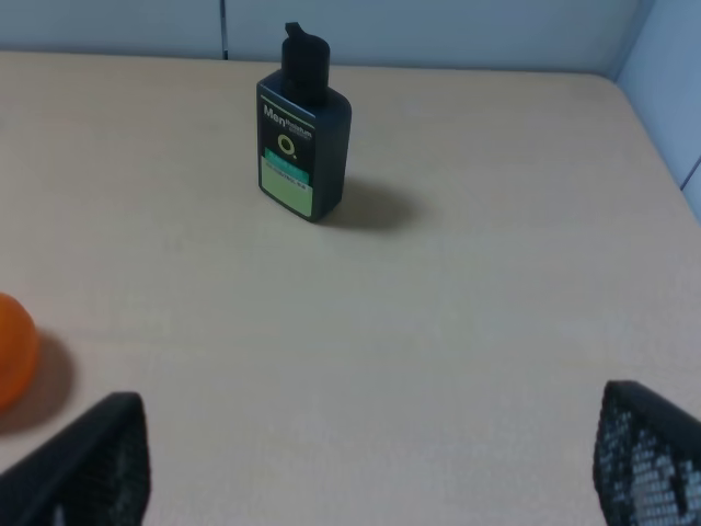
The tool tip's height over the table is 10.2 inches.
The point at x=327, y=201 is 0.7 inches above the table.
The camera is 14.5 inches above the table.
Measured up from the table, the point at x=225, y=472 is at 0.0 inches.
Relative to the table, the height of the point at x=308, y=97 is 4.4 inches.
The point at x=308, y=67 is 5.3 inches above the table.
